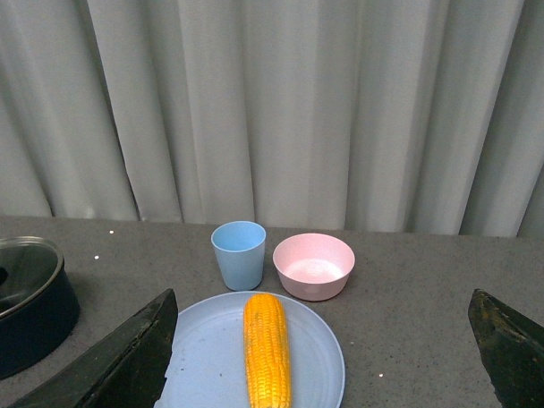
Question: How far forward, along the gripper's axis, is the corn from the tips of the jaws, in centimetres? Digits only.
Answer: 17.1

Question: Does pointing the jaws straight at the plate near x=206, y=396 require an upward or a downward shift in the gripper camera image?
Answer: down

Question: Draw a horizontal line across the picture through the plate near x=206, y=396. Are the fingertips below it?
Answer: no

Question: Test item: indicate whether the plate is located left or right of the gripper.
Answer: left

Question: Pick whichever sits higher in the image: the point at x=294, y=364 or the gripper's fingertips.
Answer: the gripper's fingertips

